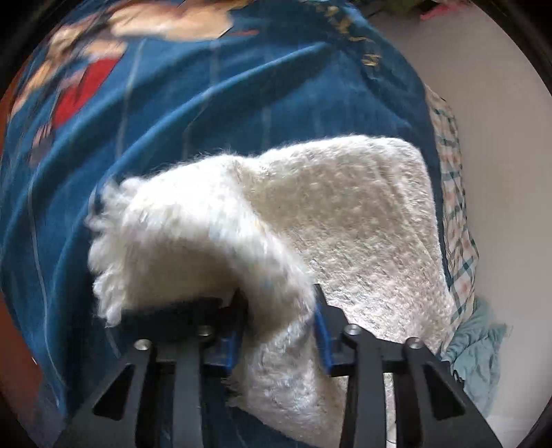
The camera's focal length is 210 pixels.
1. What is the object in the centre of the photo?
A white fleecy cloth item
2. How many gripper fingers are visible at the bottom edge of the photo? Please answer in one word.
Two
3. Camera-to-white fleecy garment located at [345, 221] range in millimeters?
Approx. 145 millimeters
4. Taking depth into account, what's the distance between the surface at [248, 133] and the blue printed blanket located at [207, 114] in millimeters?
Approx. 36 millimeters
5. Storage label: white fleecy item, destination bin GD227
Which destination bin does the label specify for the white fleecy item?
The label specifies destination bin GD227.
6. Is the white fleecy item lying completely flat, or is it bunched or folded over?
It is partly bunched and folded over.
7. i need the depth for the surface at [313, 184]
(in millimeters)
Approx. 134 millimeters
